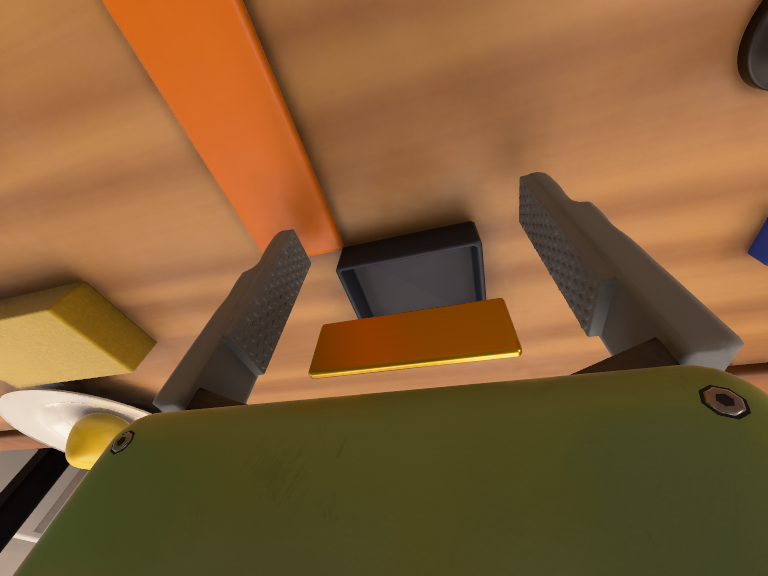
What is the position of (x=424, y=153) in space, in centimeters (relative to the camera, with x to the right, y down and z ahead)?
(1.9, -6.4, 14.2)

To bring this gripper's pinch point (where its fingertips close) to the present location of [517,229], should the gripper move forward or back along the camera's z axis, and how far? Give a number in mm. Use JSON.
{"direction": "forward", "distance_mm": 22}

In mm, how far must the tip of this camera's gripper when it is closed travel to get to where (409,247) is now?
18

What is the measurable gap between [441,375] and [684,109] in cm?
21.5

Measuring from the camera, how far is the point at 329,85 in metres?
0.127

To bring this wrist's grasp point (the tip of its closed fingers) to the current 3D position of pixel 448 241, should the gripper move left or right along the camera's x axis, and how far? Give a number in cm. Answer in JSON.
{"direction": "right", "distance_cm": 2.4}

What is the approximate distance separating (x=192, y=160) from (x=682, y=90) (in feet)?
0.721

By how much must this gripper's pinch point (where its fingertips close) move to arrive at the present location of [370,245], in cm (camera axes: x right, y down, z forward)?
(-1.7, 0.6, 2.8)

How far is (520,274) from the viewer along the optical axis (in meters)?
0.184

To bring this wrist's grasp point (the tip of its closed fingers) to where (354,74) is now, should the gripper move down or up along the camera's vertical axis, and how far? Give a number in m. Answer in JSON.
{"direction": "up", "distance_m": 0.058}

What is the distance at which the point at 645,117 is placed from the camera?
12.7 centimetres

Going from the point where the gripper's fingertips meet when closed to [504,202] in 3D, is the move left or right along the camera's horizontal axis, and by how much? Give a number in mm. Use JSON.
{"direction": "right", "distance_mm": 54}

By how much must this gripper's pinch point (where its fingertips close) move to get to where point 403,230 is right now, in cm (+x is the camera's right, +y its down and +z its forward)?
(0.2, -0.3, 2.6)

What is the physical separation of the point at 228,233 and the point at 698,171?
24.4 centimetres

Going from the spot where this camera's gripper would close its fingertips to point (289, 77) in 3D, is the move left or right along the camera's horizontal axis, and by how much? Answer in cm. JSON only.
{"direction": "left", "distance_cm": 4.9}

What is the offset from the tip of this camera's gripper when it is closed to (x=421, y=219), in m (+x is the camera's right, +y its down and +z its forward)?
(0.012, -0.008, 0.021)

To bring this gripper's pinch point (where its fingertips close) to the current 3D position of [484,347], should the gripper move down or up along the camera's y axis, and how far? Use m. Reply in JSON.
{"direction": "down", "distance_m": 0.051}

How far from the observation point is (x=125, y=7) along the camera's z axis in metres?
0.108

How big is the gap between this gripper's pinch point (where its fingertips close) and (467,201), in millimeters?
40

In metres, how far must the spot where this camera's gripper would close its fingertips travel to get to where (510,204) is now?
0.060
